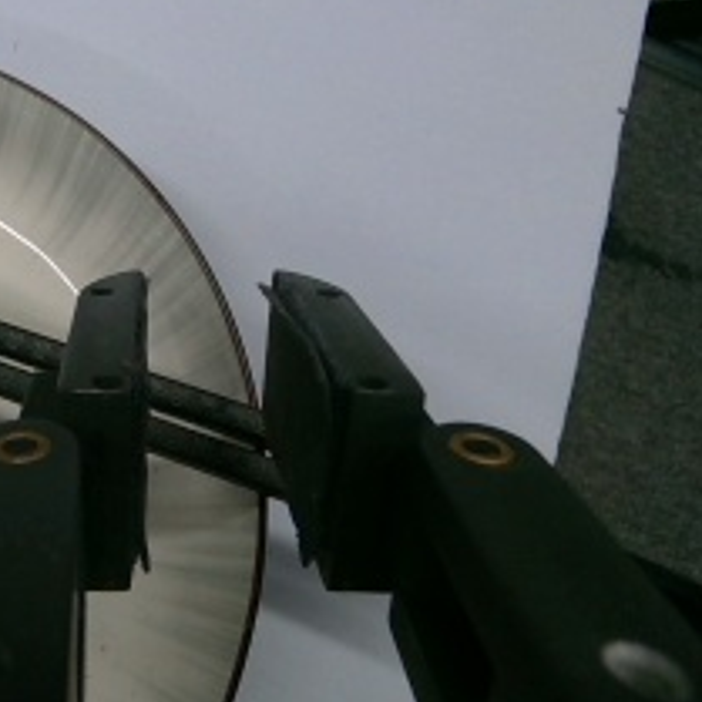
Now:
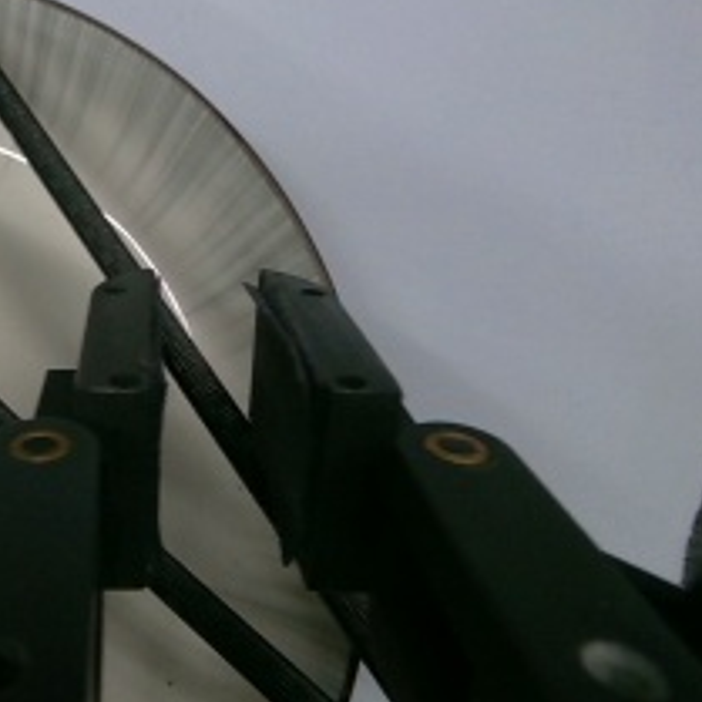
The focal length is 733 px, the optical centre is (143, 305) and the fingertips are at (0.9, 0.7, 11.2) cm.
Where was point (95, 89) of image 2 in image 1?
[6, 131]
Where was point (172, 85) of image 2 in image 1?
[72, 124]
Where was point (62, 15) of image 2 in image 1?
out of view
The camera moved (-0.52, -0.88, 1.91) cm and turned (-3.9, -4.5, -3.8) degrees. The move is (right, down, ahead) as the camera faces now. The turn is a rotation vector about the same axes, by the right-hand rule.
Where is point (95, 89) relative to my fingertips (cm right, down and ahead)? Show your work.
Same point in image 1: (6, 131)
Lens distortion: small
Without the rotation = (6, 131) rotated by (3.9, 4.5, 3.8) degrees = (76, 73)
Shift in x = 76 - 95 = -19 px
Pixels from centre = 76 - 143 = -67 px
Depth = (focal length * move right - pixels from centre * move ahead) / shift = (733 * (-0.52) - (-67) * 1.91) / (-19) = (-381.16 - (-127.97)) / (-19) = -253.19 / (-19) = 13.3 cm
Right of the camera = (x - centre x) * depth / focal length = (95 - 143) * 13.3 / 733 = -0.9 cm
Down from the camera = (y - centre y) * depth / focal length = (89 - 305) * 13.3 / 733 = -3.9 cm
Offset = (right, down, depth) - fingertips = (-0.9, -3.9, 13.3) - (0.9, 0.7, 11.2) = (-1.8, -4.6, 2.1) cm
Between the fingers? no
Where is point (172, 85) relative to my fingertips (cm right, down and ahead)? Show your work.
Same point in image 1: (72, 124)
Lens distortion: small
Without the rotation = (72, 124) rotated by (3.9, 4.5, 3.8) degrees = (143, 68)
Shift in x = 143 - 172 = -29 px
Pixels from centre = 143 - 143 = 0 px
Depth = (focal length * move right - pixels from centre * move ahead) / shift = (733 * (-0.52) - 0 * 1.91) / (-29) = (-381.16 - 0) / (-29) = -381.16 / (-29) = 13.1 cm
Right of the camera = (x - centre x) * depth / focal length = (172 - 143) * 13.1 / 733 = 0.5 cm
Down from the camera = (y - centre y) * depth / focal length = (85 - 305) * 13.1 / 733 = -3.9 cm
Offset = (right, down, depth) - fingertips = (0.5, -3.9, 13.1) - (0.9, 0.7, 11.2) = (-0.4, -4.6, 1.9) cm
Between the fingers? no
